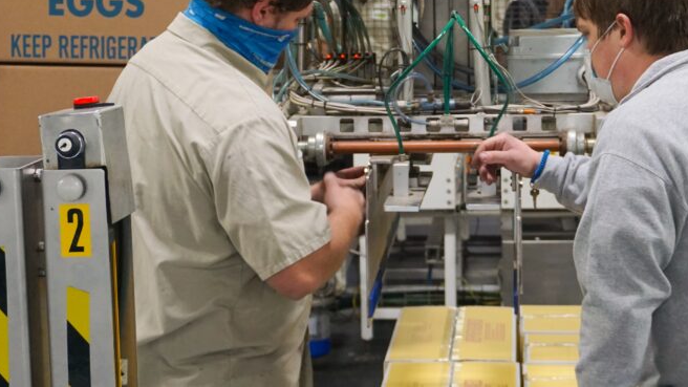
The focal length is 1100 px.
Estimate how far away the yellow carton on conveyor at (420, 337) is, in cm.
297.9
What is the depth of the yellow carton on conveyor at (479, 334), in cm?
298.4
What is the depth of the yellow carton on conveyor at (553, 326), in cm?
309.8
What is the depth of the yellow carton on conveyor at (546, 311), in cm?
322.1
